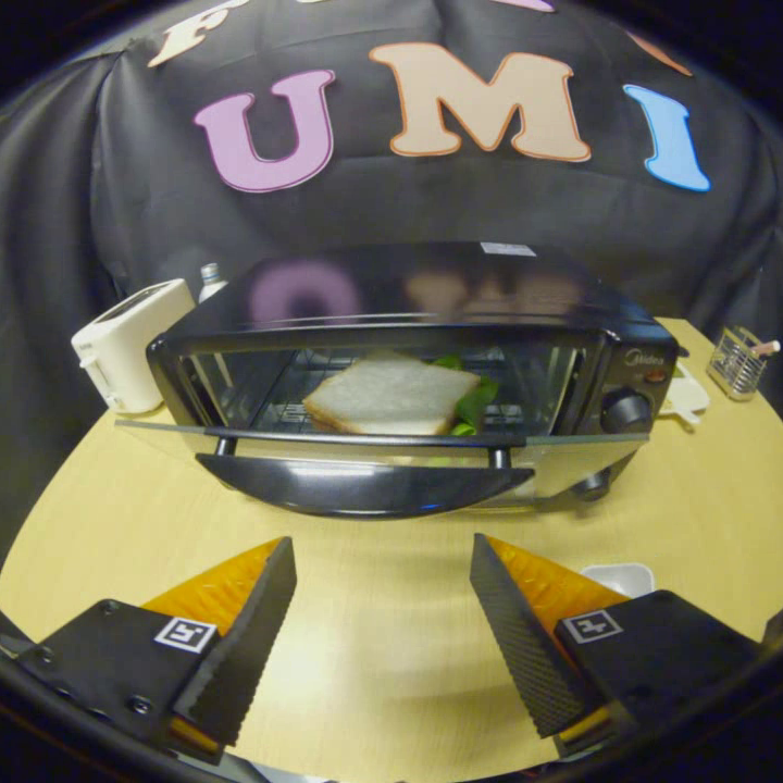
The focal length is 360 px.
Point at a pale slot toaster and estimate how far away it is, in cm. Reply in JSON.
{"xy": [128, 343], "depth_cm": 41.1}
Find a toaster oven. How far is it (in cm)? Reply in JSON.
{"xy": [420, 326], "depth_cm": 17.5}
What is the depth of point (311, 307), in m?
0.21
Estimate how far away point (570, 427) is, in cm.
20.8
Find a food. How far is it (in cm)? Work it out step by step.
Location: (389, 395)
Edge pixels: (311, 391), (467, 395)
Span in pixels = sqrt((467 - 311)^2 + (395 - 391)^2) = 156 px
Real span ≈ 11.8 cm
Distance = focal length * real span / span in pixels = 360 * 11.8 / 156 = 27.2 cm
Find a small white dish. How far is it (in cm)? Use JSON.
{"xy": [624, 578], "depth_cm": 18.6}
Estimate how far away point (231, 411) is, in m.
0.27
